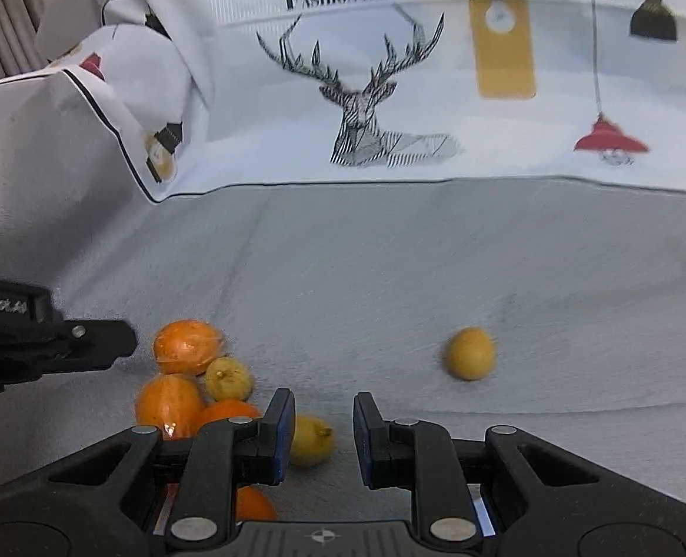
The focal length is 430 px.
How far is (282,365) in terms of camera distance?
255mm

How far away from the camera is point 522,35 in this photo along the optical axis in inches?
14.63

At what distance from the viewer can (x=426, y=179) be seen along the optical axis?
1.202 ft

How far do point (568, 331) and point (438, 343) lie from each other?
80mm

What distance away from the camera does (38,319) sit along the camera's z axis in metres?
0.134

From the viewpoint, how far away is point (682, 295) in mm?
232

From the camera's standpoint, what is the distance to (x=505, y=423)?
208mm

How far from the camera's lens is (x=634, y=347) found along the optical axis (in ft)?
0.715

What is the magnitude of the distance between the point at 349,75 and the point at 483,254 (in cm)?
26.0

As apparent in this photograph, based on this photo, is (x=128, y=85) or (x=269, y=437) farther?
(x=128, y=85)

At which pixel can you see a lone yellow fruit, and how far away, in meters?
[470,353], 0.224 meters

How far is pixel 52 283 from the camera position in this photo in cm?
31.7

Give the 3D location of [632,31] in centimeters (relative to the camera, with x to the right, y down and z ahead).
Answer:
(29.2, -25.1, 32.2)

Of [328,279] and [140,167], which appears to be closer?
[328,279]

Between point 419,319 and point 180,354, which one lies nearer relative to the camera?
point 180,354

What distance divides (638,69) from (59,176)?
55.6cm

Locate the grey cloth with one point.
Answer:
(565,281)

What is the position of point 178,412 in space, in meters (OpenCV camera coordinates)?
(-0.084, 0.068, 0.209)

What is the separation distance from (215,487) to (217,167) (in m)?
0.423
